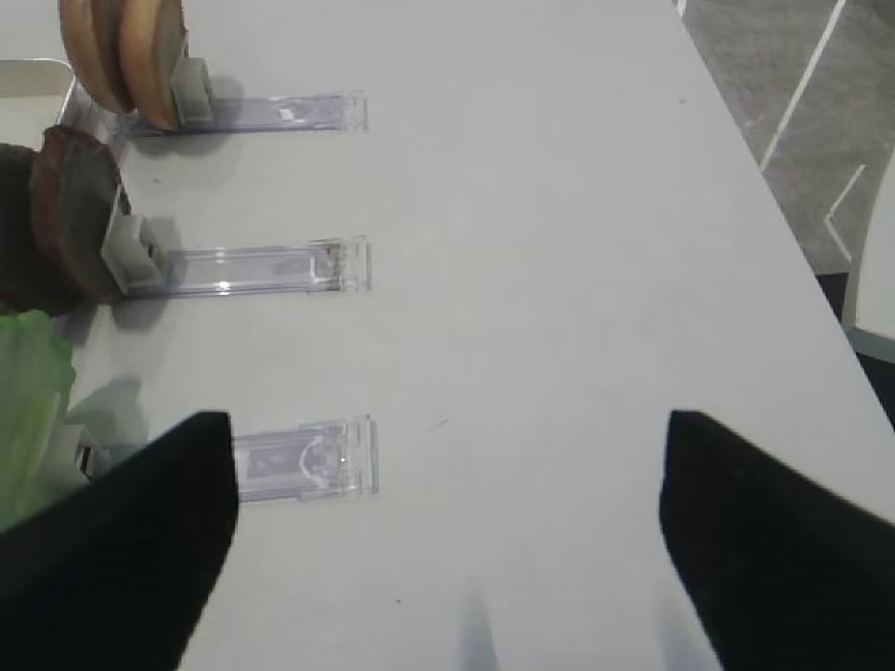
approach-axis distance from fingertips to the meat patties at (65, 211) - 18.0 cm.
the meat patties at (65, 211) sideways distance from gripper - 16.0 cm left.
